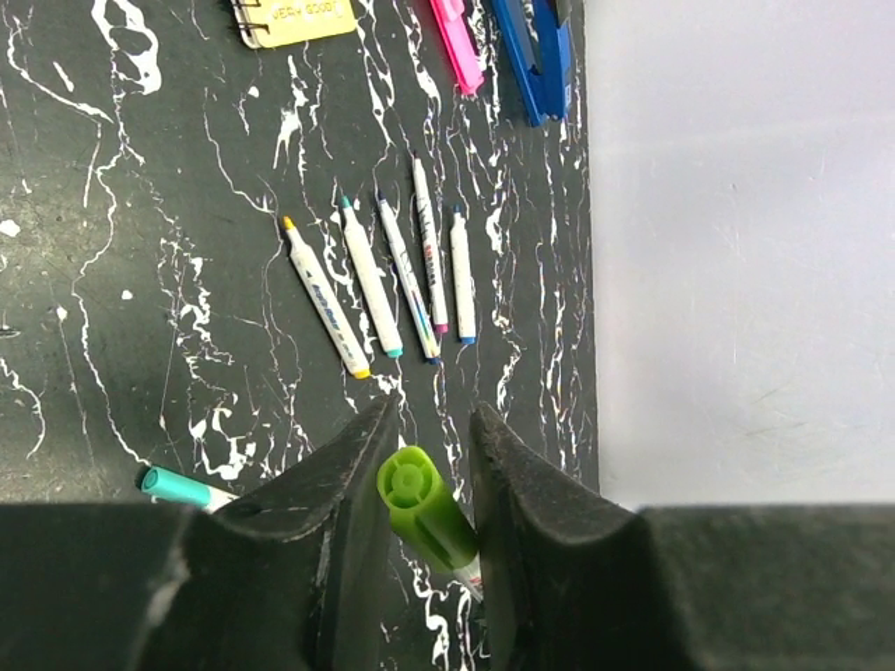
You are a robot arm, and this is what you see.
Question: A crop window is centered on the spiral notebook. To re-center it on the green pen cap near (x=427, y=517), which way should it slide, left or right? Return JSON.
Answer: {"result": "right"}

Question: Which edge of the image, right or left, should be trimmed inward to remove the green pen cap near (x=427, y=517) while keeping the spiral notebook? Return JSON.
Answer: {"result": "right"}

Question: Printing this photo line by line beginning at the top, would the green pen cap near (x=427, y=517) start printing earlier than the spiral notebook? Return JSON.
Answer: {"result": "no"}

